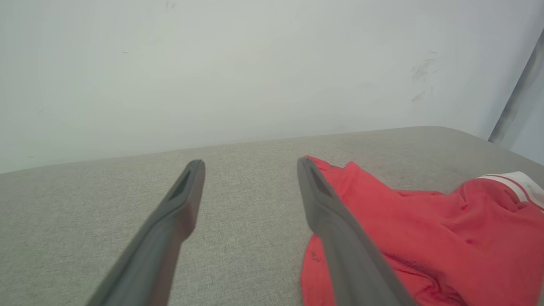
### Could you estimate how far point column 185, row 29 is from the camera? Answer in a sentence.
Judging by eye, point column 185, row 29 is 498 mm from the camera.

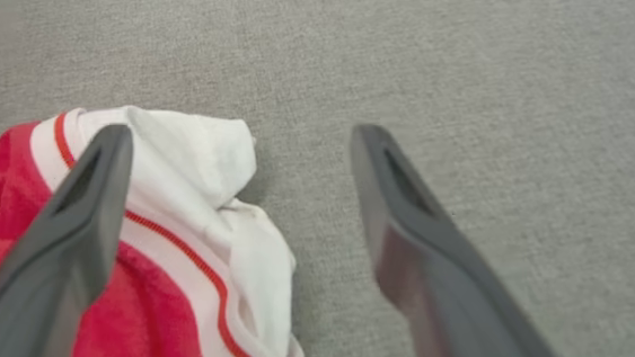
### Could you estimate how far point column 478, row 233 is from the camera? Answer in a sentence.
Judging by eye, point column 478, row 233 is 196 mm from the camera.

